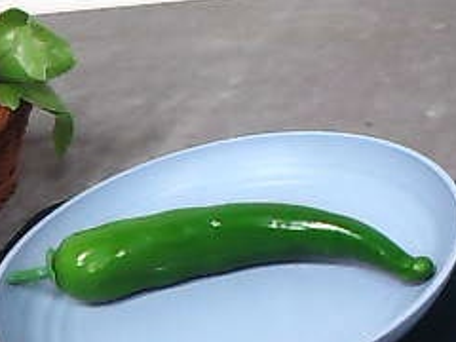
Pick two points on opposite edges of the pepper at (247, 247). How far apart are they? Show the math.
Actual span ≈ 14.5 cm
Edges: (47, 259), (388, 239)
Span in pixels = √((388 - 47)² + (259 - 239)²) = 342 px
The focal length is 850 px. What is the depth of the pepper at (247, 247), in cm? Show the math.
Distance from the camera = focal length × actual span / span in pixels = 850 × 14.5 / 342 = 36.0 cm
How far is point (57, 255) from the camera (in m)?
0.363
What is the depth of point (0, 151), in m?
0.456
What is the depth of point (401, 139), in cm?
47.9
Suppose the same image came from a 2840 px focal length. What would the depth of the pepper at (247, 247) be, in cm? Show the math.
Distance from the camera = focal length × actual span / span in pixels = 2840 × 14.5 / 342 = 120.4 cm
